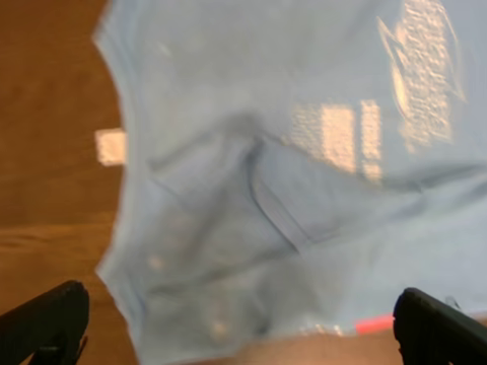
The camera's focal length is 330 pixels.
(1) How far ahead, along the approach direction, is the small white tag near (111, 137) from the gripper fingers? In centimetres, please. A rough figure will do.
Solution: Close to 19 centimetres.
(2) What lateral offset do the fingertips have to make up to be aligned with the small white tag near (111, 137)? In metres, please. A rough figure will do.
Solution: Best guess: 0.11 metres left.
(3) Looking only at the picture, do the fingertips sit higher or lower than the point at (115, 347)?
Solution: The fingertips are higher in the picture.
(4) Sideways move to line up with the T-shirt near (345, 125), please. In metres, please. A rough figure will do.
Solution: Roughly 0.08 metres right for the T-shirt near (345, 125).
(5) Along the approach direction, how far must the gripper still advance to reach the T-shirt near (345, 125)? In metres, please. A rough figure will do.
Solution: That'd be 0.19 metres.
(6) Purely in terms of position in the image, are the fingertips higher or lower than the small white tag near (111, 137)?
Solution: The fingertips are lower in the image.
